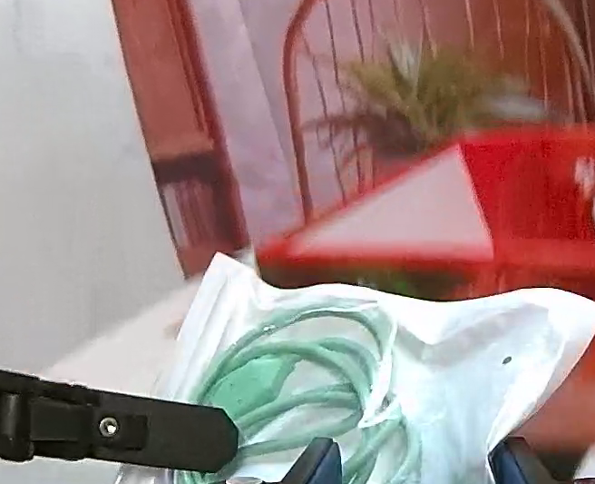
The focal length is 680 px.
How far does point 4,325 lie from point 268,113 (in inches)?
28.10

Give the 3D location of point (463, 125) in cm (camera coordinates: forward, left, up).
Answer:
(73.3, -18.1, 13.1)

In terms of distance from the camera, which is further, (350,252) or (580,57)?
(580,57)

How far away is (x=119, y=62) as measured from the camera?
48.21 inches

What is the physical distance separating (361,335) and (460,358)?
0.096 ft

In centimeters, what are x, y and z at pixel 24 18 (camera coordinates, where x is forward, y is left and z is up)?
(116.4, 52.7, 42.0)

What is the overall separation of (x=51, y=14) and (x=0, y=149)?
26.4 centimetres

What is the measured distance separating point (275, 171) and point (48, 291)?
590mm

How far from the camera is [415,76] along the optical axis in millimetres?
749

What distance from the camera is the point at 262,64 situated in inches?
34.77

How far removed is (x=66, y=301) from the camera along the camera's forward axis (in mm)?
1277

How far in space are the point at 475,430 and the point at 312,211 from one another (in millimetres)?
794

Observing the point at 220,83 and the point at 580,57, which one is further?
the point at 220,83

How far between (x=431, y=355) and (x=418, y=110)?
25.32 inches

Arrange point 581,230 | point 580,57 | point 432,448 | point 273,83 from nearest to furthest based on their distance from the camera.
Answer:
point 432,448 → point 581,230 → point 580,57 → point 273,83

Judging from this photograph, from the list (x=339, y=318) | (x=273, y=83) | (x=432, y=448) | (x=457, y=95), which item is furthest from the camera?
(x=273, y=83)

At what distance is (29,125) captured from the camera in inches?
47.26

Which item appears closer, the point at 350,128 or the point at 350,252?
the point at 350,252

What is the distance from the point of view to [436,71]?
0.727m

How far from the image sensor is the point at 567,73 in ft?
2.083

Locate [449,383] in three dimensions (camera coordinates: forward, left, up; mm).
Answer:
(145, -33, -31)

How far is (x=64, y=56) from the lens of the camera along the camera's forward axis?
3.926 ft

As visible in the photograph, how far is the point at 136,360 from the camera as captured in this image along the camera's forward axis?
57.2 centimetres
